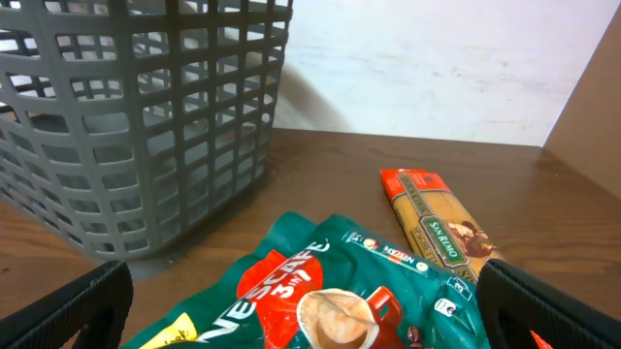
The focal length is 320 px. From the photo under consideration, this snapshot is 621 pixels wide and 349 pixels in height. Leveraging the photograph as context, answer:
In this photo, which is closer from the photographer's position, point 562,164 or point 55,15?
point 55,15

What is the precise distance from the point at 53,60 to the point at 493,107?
26.55 inches

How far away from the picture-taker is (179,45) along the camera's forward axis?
0.202m

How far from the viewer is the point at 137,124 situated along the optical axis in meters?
0.203

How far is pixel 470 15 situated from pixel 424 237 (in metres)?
0.404

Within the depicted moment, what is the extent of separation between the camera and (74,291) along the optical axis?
73 millimetres

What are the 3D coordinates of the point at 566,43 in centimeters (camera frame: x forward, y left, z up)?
(55.0, -45.6, 22.9)

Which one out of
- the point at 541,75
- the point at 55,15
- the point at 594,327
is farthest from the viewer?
the point at 541,75

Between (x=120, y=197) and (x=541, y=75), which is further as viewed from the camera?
(x=541, y=75)

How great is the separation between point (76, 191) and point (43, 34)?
118 millimetres

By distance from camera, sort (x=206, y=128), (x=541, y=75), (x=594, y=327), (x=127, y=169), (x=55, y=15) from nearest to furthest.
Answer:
(x=594, y=327), (x=55, y=15), (x=127, y=169), (x=206, y=128), (x=541, y=75)

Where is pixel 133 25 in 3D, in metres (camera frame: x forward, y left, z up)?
(0.169, 0.095, 0.080)

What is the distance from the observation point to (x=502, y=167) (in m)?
0.569

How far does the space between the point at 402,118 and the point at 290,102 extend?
0.222 meters

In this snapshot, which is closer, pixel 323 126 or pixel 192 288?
pixel 192 288

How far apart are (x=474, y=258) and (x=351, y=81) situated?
0.377 meters

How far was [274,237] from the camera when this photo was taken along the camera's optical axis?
313 mm

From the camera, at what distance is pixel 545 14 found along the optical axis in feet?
1.717

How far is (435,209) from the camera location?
1.252 feet

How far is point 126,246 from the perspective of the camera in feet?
0.893

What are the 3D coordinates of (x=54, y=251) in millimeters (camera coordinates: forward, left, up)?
(311, 253, -79)

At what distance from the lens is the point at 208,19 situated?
21.4cm

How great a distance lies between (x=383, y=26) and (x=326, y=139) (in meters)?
0.218
